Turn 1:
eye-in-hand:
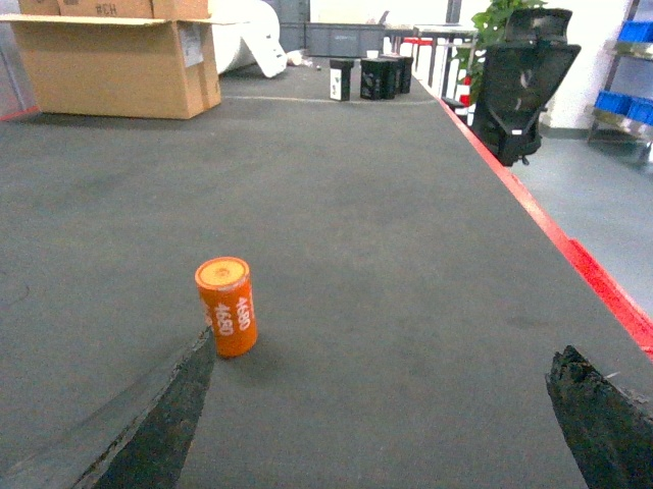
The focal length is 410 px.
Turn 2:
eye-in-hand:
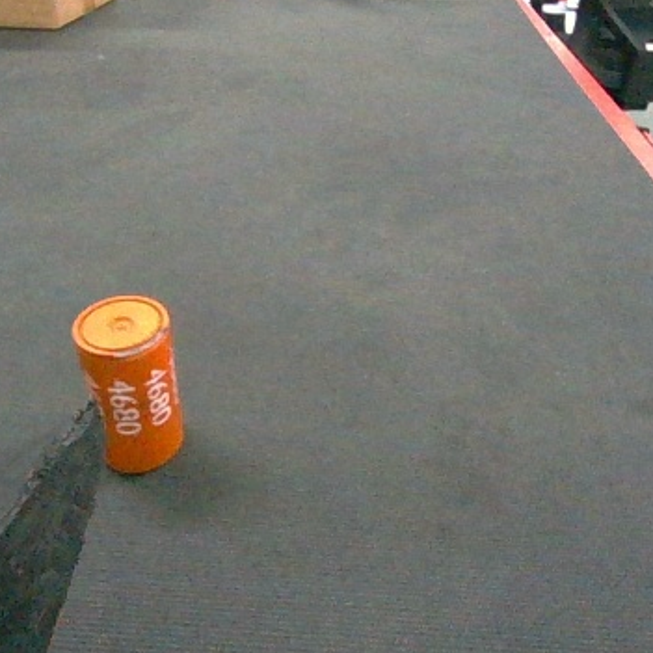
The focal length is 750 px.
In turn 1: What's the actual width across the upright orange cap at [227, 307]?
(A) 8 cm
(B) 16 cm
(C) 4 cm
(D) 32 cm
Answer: (C)
